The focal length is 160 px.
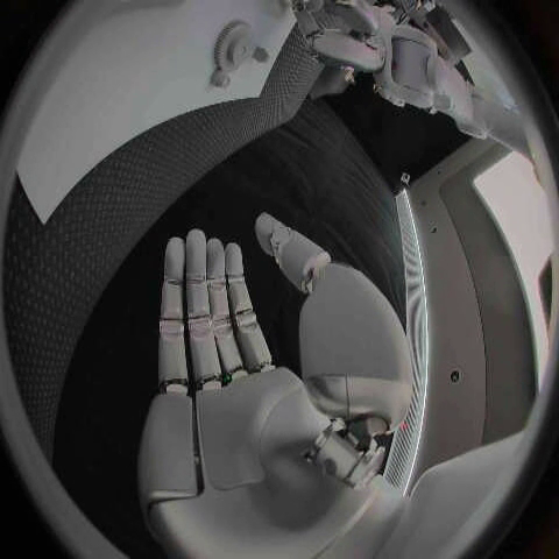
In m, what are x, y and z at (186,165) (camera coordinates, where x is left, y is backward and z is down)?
(0.153, -0.221, -0.158)

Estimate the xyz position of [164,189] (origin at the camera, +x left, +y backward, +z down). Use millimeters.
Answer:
(179, -203, -117)

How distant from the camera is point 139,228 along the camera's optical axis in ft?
0.621

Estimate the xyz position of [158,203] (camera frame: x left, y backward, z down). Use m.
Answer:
(0.193, -0.208, -0.101)

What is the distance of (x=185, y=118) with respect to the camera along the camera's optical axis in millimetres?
148

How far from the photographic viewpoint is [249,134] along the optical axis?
14.10 inches

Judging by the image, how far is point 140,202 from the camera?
163 mm

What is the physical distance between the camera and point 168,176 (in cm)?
19.2

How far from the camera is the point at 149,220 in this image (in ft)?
0.680

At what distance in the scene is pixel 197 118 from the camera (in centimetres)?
16.6

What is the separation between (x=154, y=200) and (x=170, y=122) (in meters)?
0.103

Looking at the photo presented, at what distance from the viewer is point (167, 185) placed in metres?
0.203

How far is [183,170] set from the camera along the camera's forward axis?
22.0 centimetres
